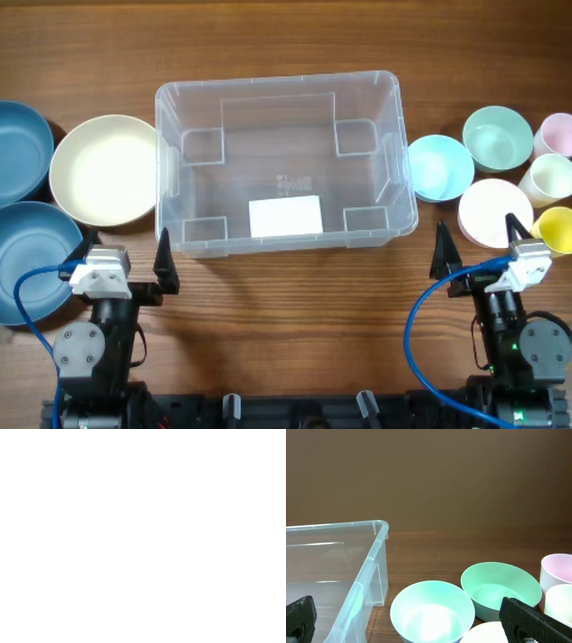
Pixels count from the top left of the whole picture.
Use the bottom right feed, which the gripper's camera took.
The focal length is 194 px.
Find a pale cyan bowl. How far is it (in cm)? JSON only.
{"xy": [432, 609], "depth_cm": 32.5}
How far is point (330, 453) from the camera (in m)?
0.552
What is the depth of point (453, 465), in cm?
54.1
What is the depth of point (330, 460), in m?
0.560
